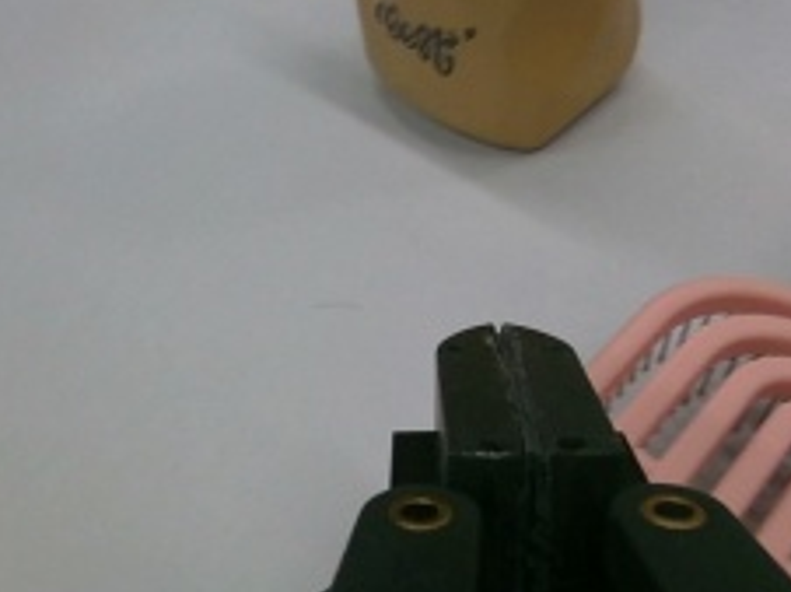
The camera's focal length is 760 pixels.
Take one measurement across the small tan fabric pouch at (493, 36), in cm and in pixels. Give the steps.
True size ≈ 7.7 cm
Edge pixels: (365, 36), (635, 36)
Apparent size = 635 − 365 = 270 px
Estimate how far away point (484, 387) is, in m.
0.092
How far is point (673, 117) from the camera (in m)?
0.228
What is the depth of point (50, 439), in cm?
18.2
